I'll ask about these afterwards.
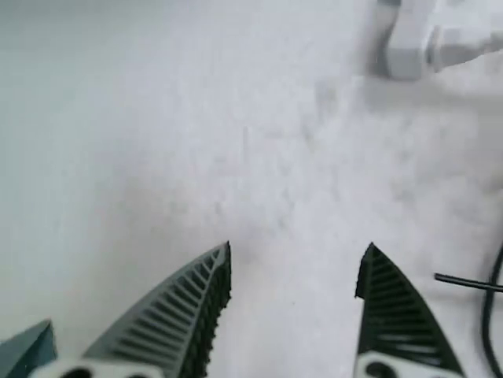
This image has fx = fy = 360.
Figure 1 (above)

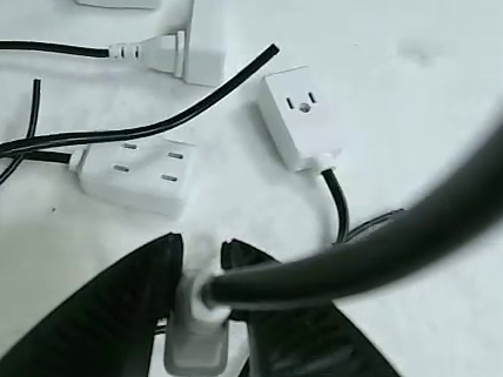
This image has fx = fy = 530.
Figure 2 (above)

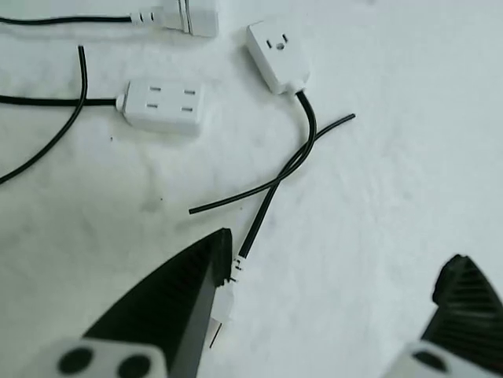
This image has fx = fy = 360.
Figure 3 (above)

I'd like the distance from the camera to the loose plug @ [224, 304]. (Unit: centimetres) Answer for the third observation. 21.1
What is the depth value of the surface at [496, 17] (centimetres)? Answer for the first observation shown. 17.5
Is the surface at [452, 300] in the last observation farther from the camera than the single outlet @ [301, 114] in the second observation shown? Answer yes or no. no
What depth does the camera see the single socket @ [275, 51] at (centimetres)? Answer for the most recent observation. 23.6
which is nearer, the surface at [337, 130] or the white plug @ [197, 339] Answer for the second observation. white plug @ [197, 339]
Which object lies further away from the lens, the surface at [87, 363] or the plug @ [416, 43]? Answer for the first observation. plug @ [416, 43]
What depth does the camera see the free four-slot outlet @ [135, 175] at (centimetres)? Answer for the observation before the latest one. 23.0
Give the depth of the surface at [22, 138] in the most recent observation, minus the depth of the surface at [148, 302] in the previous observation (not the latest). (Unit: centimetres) 12.6
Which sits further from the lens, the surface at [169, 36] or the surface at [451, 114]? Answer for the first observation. surface at [169, 36]
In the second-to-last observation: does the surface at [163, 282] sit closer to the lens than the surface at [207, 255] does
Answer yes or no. yes
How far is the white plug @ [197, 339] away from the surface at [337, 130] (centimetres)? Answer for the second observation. 16.1
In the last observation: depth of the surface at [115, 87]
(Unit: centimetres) 24.6
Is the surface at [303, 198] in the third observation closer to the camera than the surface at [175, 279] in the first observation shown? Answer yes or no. no
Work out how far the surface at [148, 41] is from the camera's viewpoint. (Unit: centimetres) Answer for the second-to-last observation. 26.3
